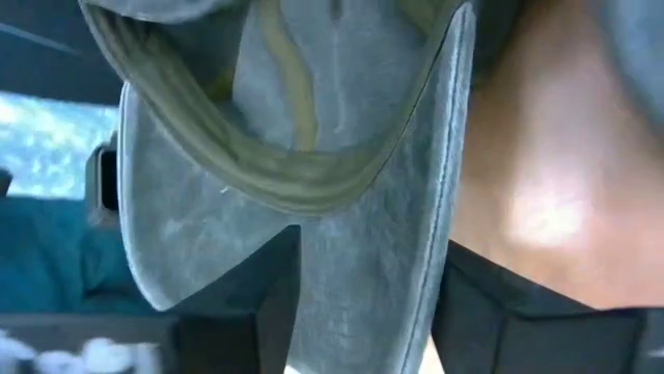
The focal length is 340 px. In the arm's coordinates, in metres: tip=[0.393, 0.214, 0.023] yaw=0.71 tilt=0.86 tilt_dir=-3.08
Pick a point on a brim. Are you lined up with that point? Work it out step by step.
Brim: at (346, 212)
Spot straight below the gripper: (363, 244)
Gap right in the picture ≈ 0.006 m (measured parallel to the ground, though from here the point appears left of the landing spot)
Gap up in the picture ≈ 0.010 m
Picture right, in the arm's axes = (cos(yaw), sin(yaw)) = (cos(0.71), sin(0.71)) = (0.758, 0.652)
Picture up, in the arm's axes = (-sin(yaw), cos(yaw)) = (-0.652, 0.758)
Move = gap right × picture right + gap up × picture up = 0.006 × (0.758, 0.652) + 0.010 × (-0.652, 0.758) = (-0.002, 0.011) m
Target = tip + move = (0.393, 0.214) + (-0.002, 0.011) = (0.391, 0.225) m
Length of the move = √((-0.002)² + 0.011²) = 0.011 m
Lined up (within 0.02 m)? 0.011 < 0.02, so yes
